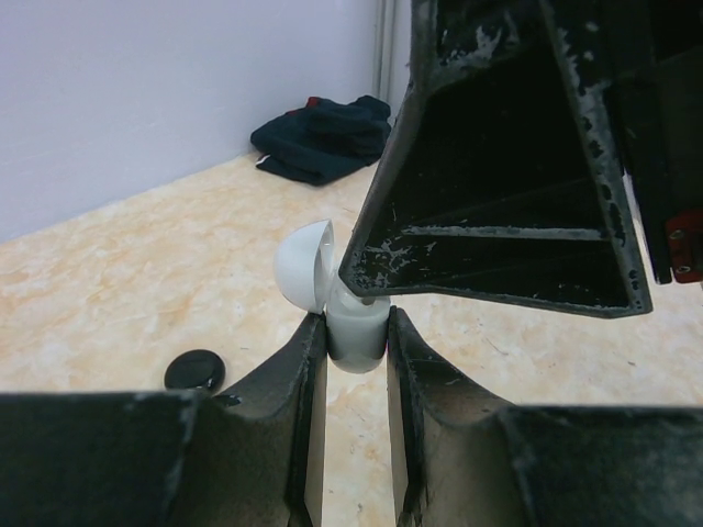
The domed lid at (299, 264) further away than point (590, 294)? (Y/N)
Y

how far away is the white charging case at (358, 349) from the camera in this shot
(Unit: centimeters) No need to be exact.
13 cm

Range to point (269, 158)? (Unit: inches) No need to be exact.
27 in

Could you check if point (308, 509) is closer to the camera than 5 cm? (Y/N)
N

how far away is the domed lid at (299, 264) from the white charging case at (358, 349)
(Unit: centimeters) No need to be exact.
3 cm

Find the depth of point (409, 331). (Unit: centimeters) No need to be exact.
12 cm

